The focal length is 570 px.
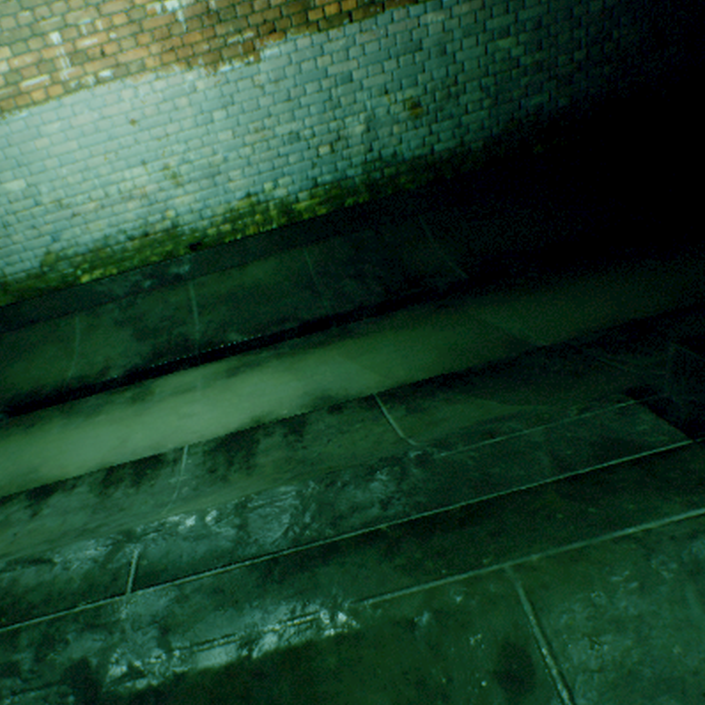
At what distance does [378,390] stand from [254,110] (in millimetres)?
3404

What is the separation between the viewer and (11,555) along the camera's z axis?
2.47 m

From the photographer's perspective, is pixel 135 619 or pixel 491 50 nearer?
pixel 135 619

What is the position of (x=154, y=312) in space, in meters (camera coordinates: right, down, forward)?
(-2.07, -0.39, 5.82)

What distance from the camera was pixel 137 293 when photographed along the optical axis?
607 cm

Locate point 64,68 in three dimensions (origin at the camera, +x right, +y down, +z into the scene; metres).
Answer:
(-2.65, -2.55, 5.33)

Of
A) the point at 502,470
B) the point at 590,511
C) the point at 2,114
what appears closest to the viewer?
the point at 590,511

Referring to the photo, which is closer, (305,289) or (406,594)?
(406,594)

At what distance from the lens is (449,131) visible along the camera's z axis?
20.8 ft

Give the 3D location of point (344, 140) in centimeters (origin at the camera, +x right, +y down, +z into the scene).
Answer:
(-12, -209, 612)

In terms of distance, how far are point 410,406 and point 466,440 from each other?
1.03 metres

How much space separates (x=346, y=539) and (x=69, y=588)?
107 centimetres

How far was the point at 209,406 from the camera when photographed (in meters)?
4.26

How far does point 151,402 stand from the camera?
4550mm

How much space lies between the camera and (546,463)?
2.14 m

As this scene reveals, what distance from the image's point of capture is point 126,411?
449cm

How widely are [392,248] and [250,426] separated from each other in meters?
2.92

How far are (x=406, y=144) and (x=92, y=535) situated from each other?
516 centimetres

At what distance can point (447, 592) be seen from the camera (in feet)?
5.42

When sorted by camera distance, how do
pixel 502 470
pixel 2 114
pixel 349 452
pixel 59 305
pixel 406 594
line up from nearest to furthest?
pixel 406 594 < pixel 502 470 < pixel 349 452 < pixel 2 114 < pixel 59 305

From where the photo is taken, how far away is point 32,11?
16.8 feet

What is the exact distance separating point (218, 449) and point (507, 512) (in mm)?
1980

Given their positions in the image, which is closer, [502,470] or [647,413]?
[502,470]
